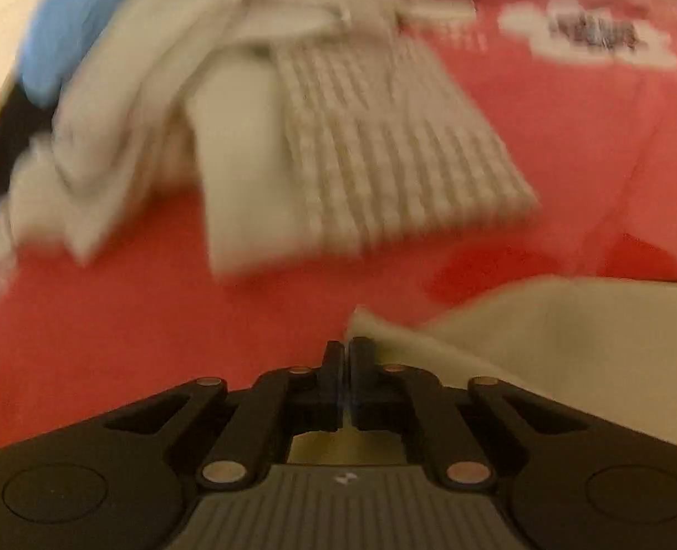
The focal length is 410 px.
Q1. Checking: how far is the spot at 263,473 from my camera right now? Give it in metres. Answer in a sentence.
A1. Relative to the camera, the spot at 263,473 sits at a depth of 0.062 m.

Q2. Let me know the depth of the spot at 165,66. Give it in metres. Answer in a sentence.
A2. The range from the camera to the spot at 165,66 is 0.203 m.

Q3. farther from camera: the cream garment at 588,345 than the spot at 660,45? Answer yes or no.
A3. no

